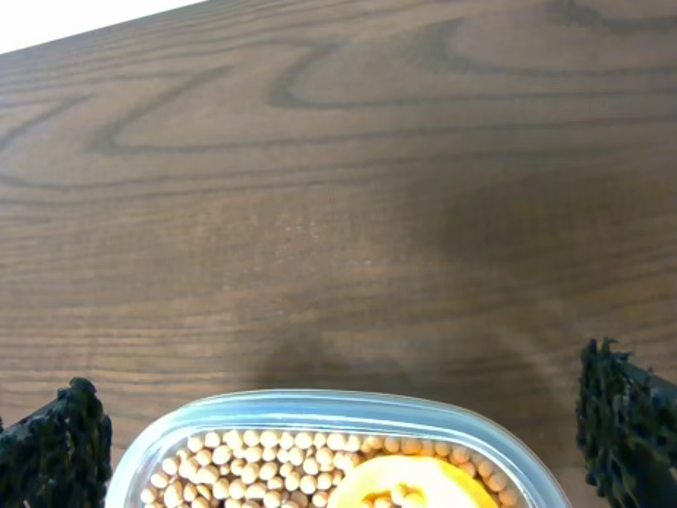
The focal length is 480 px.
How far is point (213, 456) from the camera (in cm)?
18.5
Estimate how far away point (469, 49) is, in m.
0.273
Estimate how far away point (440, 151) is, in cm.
25.9
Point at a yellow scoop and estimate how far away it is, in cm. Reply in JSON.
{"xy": [431, 477], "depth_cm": 16.0}
